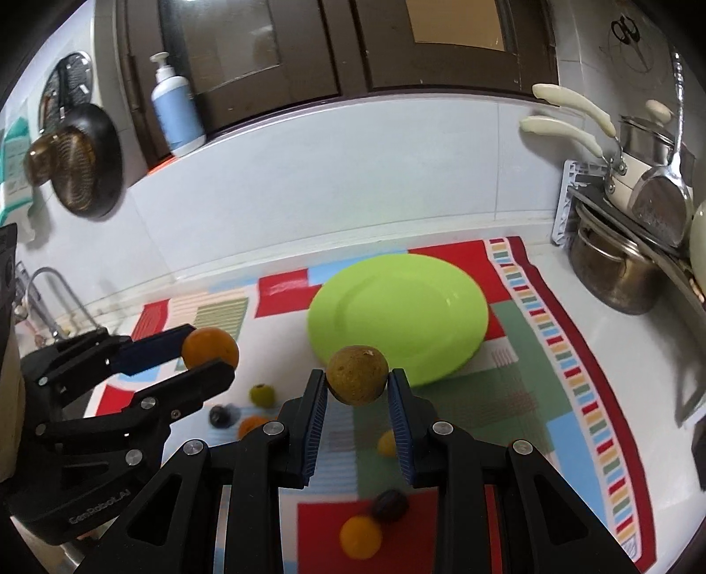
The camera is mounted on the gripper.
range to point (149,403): 8 centimetres
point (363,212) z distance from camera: 38 centimetres
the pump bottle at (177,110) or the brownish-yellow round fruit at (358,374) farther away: the pump bottle
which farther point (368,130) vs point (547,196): point (547,196)
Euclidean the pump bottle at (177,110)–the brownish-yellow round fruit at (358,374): 42 centimetres
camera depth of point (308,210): 38 centimetres
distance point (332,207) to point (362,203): 4 centimetres
